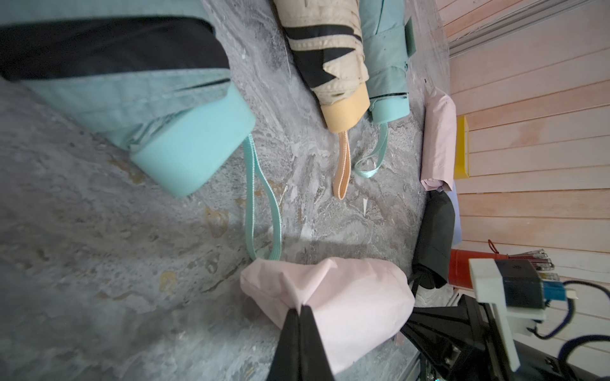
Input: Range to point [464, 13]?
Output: ~58.4 cm
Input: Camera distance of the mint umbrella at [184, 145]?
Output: ~8.0 cm
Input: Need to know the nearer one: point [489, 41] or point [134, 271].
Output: point [134, 271]
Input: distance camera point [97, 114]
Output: ~6.5 cm
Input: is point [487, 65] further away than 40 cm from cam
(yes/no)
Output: yes
